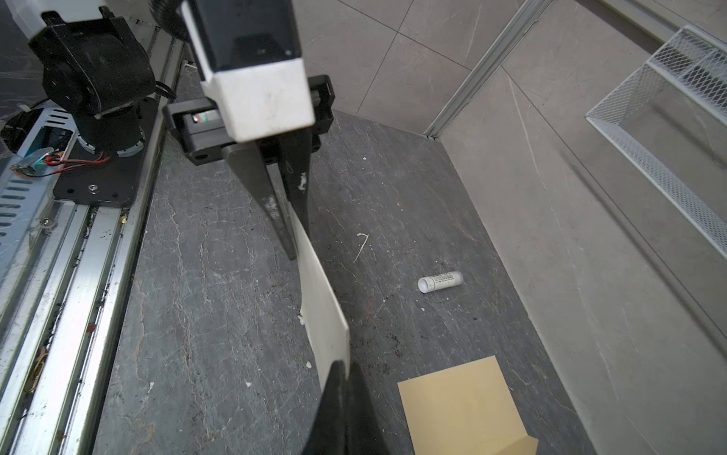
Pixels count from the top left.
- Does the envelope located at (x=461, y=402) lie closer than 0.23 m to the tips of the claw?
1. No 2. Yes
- 1
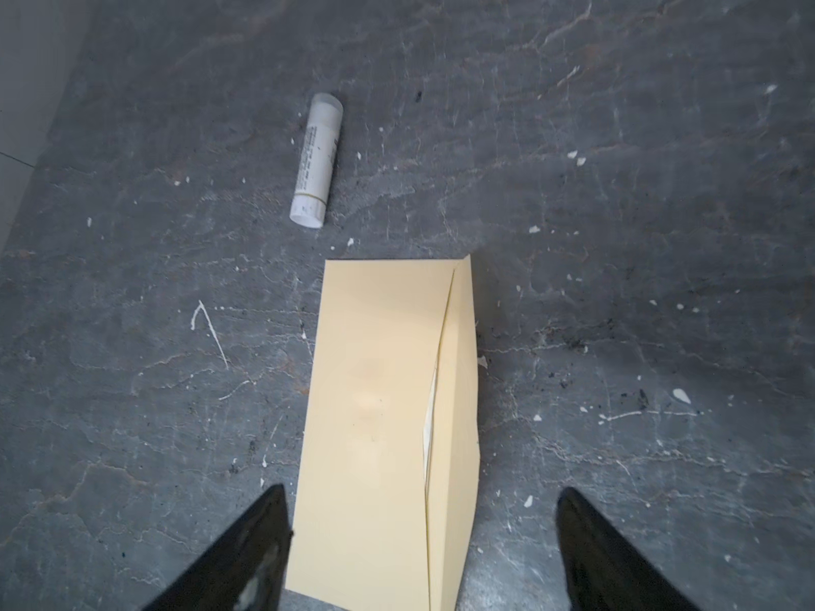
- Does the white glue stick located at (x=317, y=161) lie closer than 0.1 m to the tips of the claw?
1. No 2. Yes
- 1
